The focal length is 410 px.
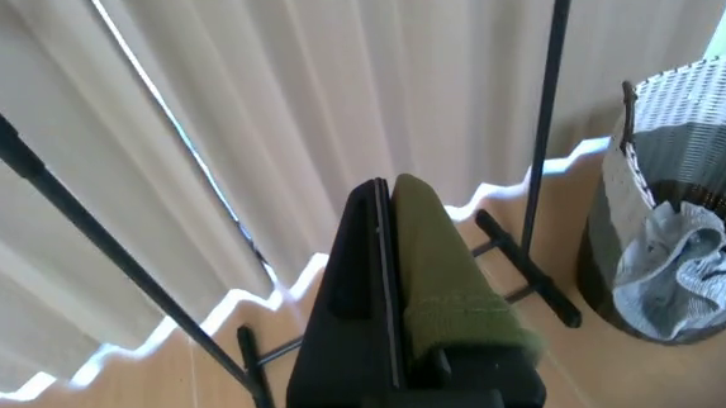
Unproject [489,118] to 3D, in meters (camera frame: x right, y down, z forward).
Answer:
(0.305, -0.208, 1.009)

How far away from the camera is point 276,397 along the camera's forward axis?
97.3 cm

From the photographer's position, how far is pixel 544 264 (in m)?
1.076

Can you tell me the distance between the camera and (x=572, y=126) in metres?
1.159

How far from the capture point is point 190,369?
1.057m

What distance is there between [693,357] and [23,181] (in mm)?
1370

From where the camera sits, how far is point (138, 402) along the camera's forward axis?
102.2cm

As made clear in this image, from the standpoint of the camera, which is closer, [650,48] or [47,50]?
[47,50]

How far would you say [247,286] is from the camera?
3.670ft

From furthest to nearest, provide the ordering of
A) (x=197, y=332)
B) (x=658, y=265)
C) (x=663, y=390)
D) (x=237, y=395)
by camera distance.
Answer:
1. (x=237, y=395)
2. (x=663, y=390)
3. (x=197, y=332)
4. (x=658, y=265)

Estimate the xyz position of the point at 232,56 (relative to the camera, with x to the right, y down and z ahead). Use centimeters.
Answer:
(-22.7, -25.6, 71.4)

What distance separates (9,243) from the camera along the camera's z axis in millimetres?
777

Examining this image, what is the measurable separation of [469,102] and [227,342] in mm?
869

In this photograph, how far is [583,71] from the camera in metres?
1.030

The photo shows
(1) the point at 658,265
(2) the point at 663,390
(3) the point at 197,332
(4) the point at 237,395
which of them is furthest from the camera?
(4) the point at 237,395

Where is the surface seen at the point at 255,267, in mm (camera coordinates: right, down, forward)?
(-282, 166, 1065)

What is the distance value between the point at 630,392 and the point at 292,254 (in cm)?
83.0

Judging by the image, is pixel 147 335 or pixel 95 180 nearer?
pixel 95 180

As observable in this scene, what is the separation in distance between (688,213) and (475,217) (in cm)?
66.8

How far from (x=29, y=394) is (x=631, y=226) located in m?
1.489

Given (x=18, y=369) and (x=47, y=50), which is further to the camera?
(x=18, y=369)

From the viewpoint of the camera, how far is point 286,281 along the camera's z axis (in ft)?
3.749

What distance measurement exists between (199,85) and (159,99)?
0.072 metres
